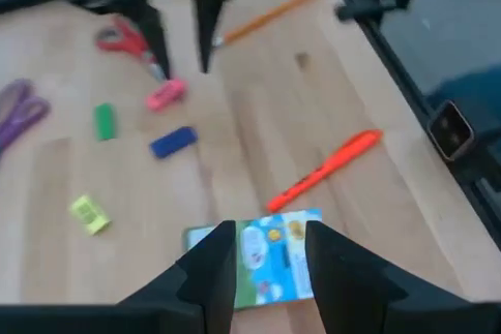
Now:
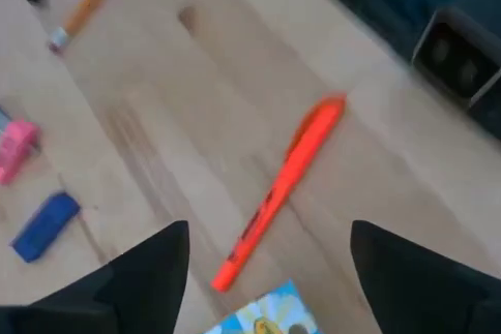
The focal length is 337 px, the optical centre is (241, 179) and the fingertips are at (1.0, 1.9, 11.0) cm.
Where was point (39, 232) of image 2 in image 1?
[167, 144]
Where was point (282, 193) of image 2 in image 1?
[325, 171]
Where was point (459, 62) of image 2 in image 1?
[449, 133]
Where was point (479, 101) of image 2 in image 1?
[457, 159]
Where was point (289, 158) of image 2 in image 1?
[336, 154]
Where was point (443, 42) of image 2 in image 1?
[445, 119]
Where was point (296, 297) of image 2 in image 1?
[319, 216]
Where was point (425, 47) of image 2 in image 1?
[437, 121]
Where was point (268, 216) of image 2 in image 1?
[313, 180]
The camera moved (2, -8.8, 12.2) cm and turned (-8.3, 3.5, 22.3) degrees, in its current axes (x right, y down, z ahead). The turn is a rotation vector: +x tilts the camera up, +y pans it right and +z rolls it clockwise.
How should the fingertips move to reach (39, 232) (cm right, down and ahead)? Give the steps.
Match in image 1: (167, 144)
Lens distortion: small
Without the rotation = (167, 144) rotated by (8.3, -3.5, -22.3) degrees = (126, 130)
Disparity in y = 130 − 232 = -102 px
Pixels from centre = 130 − 179 = -49 px
Depth = (focal length × move down − pixels from centre × move ahead) ÷ disparity = (337 × (-8.8) − (-49) × 12.2) ÷ (-102) = (-2965.6 − (-597.8)) ÷ (-102) = -2367.8 ÷ (-102) = 23.2 cm
Right of the camera ≈ -14.1 cm
Down from the camera ≈ 3.7 cm
Offset = (right, down, depth) − fingertips = (-14.1, 3.7, 23.2) − (1.0, 1.9, 11.0) = (-15.1, 1.8, 12.2) cm
Between the fingers? no
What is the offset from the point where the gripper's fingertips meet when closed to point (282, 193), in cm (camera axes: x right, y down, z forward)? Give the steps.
Match in image 1: (325, 171)
Lens distortion: small
Without the rotation = (325, 171) rotated by (8.3, -3.5, -22.3) degrees = (287, 95)
Disparity in y = 95 − 193 = -98 px
Pixels from centre = 95 − 179 = -84 px
Depth = (focal length × move down − pixels from centre × move ahead) ÷ disparity = (337 × (-8.8) − (-84) × 12.2) ÷ (-98) = (-2965.6 − (-1024.8)) ÷ (-98) = -1940.8 ÷ (-98) = 19.8 cm
Right of the camera = (x − centre x) × depth ÷ focal length = (282 − 241) × 19.8 ÷ 337 = 2.4 cm
Down from the camera = (y − centre y) × depth ÷ focal length = (193 − 179) × 19.8 ÷ 337 = 0.8 cm
Offset = (right, down, depth) − fingertips = (2.4, 0.8, 19.8) − (1.0, 1.9, 11.0) = (1.4, -1.1, 8.8) cm
Between the fingers? no
